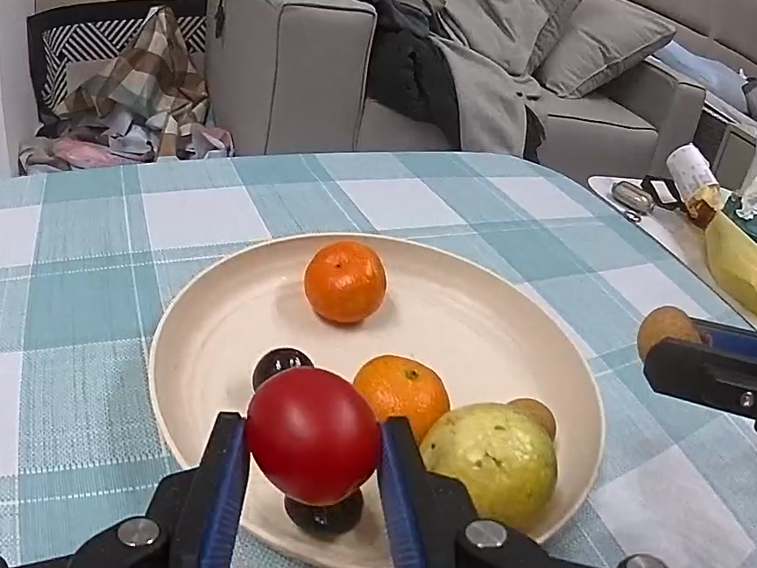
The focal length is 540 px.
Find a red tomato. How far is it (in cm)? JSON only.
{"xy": [313, 436], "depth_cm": 10.7}
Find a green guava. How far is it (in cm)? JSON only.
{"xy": [490, 464], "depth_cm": 15.6}
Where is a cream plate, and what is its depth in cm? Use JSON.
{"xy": [493, 321], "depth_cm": 27.8}
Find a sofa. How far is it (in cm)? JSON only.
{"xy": [295, 71], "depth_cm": 88.5}
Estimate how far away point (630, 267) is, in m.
0.372
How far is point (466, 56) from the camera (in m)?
1.036
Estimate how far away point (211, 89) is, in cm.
138.0
